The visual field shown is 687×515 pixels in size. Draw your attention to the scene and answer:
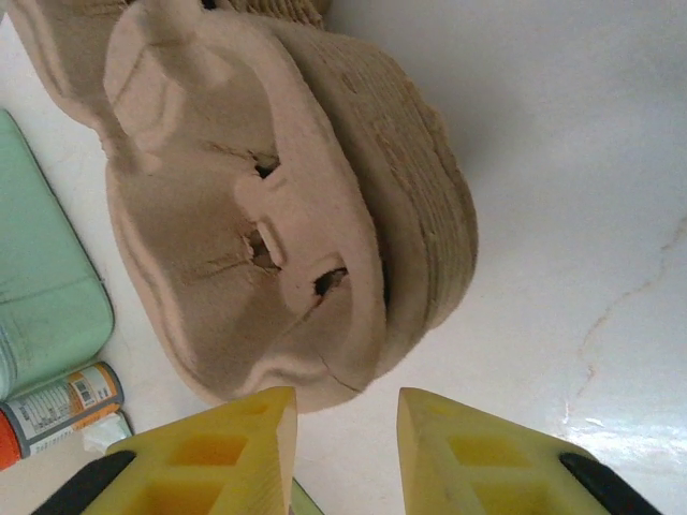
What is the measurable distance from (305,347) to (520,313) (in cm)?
9.4

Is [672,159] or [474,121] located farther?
[474,121]

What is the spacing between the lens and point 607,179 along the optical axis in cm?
13.6

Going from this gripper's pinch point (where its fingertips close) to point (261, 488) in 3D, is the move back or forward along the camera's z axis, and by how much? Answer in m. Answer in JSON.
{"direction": "back", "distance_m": 0.032}

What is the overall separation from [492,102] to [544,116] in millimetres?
19

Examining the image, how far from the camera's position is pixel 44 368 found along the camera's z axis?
361mm

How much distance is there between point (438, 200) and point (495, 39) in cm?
7.9

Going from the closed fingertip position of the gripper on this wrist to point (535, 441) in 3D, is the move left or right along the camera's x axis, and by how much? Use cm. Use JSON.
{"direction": "right", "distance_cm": 3.0}

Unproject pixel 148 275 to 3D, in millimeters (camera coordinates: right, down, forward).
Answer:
(-68, 6, 147)

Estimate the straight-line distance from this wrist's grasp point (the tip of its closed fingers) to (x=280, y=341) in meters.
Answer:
0.04

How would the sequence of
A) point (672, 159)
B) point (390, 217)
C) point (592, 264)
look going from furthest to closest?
point (592, 264) → point (672, 159) → point (390, 217)

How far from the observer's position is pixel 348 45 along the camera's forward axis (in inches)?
4.17

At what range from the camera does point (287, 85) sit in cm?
8.9

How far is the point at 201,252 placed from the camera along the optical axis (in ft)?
0.51

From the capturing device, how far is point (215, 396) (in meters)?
0.14

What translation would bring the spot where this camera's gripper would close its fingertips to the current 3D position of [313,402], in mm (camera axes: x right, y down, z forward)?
(-8, 4, 15)

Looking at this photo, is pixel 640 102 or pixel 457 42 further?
pixel 457 42

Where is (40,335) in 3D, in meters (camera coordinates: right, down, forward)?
(-0.242, 0.063, 0.336)

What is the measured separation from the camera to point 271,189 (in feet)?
0.52

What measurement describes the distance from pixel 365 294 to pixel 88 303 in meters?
0.36

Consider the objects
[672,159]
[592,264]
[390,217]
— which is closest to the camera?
[390,217]

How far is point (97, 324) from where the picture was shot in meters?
0.37

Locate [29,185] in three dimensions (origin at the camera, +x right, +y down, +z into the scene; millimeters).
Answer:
(-279, -65, 374)

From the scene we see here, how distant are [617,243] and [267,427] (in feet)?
0.42

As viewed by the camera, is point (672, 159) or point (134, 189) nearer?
point (672, 159)

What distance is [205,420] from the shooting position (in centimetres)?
7.5

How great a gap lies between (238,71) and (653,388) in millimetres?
167
